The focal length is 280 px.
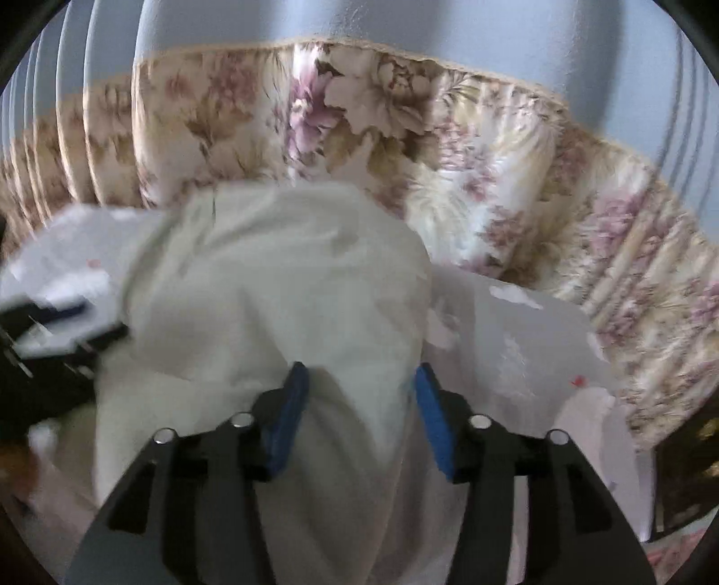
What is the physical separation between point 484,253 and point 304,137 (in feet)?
0.897

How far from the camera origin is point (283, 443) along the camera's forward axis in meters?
0.073

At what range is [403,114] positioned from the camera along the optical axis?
313 millimetres

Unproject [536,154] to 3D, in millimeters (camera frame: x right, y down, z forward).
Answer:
(199, -159, 235)

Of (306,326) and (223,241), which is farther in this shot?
(223,241)

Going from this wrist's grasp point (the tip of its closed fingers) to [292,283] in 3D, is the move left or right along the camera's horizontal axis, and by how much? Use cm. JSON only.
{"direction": "left", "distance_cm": 3.5}

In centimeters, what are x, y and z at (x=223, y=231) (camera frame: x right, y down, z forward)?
(-8.4, -4.0, 15.3)

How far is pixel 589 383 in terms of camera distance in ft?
0.687

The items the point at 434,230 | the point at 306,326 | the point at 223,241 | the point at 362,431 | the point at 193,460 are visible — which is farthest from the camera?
the point at 434,230

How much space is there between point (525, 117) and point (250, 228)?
11.86 inches

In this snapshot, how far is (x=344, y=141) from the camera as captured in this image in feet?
0.998

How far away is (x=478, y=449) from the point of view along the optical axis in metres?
0.067

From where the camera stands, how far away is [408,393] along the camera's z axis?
0.386 ft

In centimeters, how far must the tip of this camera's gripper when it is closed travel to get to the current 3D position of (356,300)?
3.5

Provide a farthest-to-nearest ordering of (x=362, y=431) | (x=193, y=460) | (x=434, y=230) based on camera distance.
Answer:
(x=434, y=230), (x=362, y=431), (x=193, y=460)

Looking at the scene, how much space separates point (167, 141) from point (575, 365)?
593 mm

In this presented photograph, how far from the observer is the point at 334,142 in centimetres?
30.1

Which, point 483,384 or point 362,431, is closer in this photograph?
point 362,431

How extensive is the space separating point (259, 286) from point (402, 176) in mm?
323

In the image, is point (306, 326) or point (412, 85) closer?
point (306, 326)

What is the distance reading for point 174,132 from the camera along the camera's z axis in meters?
0.276

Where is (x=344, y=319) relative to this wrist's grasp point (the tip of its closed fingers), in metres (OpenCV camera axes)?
(-0.008, -0.026, 0.000)

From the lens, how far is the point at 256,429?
7.2cm

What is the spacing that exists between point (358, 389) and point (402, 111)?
0.353 metres

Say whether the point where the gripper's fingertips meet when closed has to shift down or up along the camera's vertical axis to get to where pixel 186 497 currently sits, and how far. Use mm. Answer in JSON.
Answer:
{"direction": "down", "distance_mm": 18}

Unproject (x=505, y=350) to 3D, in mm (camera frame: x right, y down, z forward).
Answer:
(136, 51, 231)

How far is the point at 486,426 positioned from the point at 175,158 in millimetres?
457
